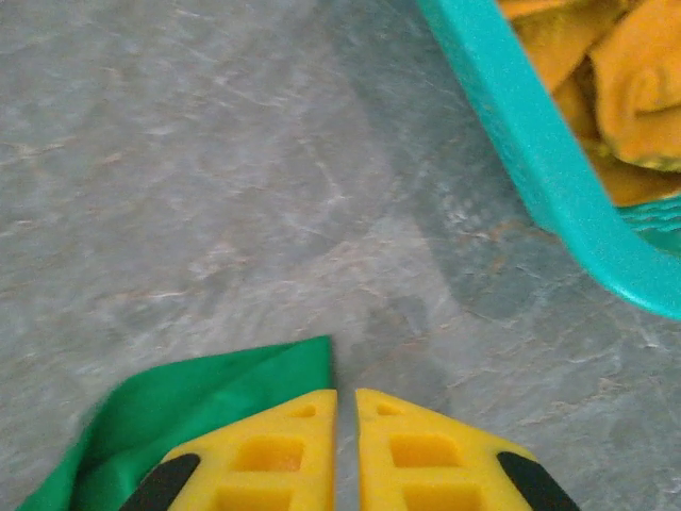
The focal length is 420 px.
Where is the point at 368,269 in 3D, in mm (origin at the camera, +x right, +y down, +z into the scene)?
(12, 9, 205)

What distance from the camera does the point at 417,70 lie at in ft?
0.715

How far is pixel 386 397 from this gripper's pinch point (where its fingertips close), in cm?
1.4

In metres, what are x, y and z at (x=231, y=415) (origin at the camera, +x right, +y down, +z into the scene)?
(-0.055, 0.079, 0.200)

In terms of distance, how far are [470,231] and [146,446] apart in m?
0.191

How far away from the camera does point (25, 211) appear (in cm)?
23.4

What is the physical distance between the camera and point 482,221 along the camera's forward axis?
20.2cm

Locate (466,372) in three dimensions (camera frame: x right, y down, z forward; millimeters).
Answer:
(56, 56, 192)

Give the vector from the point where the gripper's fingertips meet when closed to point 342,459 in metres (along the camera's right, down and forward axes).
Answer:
(-0.002, 0.061, 0.100)

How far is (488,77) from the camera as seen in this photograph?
10.3cm

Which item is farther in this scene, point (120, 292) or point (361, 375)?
point (120, 292)

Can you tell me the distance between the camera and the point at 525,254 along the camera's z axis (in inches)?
7.76

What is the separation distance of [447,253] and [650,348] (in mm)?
99

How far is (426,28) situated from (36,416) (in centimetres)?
28.9

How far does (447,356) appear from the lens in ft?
0.638

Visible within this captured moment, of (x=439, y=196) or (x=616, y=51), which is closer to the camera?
(x=616, y=51)

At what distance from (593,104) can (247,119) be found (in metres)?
0.166

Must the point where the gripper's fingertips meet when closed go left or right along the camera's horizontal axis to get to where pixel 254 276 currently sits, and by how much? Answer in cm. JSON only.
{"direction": "left", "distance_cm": 4.6}

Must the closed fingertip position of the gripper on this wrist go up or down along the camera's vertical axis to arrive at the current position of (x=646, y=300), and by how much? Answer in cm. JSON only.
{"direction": "up", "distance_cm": 2.5}

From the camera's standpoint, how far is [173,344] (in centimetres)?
21.1

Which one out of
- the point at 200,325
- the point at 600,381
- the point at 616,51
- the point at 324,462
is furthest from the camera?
the point at 200,325

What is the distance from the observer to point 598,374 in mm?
185

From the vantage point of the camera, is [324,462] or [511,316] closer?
[324,462]

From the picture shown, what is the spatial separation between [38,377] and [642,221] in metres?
0.293

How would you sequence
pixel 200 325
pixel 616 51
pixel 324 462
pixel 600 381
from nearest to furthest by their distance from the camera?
pixel 324 462 < pixel 616 51 < pixel 600 381 < pixel 200 325

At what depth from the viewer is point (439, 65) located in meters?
0.217

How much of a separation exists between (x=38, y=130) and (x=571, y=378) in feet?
1.031
